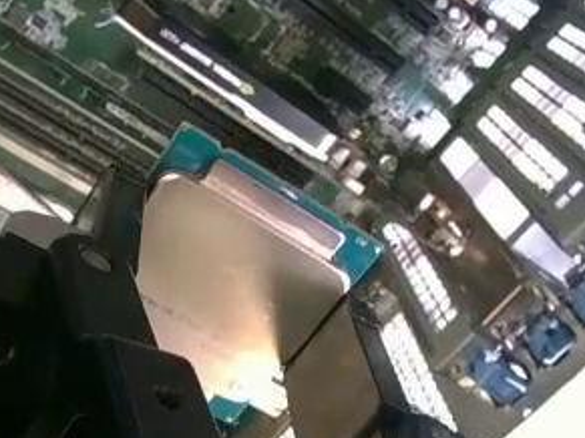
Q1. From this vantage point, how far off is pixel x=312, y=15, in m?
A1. 0.336

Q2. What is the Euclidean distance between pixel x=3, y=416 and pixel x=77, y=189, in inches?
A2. 10.4

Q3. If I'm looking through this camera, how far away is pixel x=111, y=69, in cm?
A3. 33.2

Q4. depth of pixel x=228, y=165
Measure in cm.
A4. 13.8

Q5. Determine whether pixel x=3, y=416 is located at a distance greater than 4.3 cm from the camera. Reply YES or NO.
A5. YES

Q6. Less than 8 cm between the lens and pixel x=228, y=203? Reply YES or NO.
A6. NO

